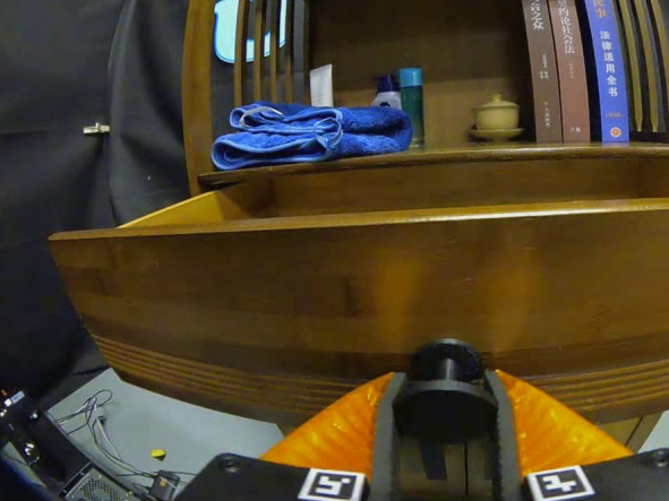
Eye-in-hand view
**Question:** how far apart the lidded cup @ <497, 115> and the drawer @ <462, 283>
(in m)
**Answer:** 0.45 m

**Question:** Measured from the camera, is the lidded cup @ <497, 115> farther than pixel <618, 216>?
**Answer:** yes

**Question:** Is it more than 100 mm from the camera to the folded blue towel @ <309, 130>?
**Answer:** yes

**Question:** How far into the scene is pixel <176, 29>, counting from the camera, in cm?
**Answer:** 97 cm

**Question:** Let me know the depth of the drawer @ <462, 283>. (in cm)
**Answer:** 13 cm

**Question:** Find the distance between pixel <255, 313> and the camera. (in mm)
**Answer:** 167 mm

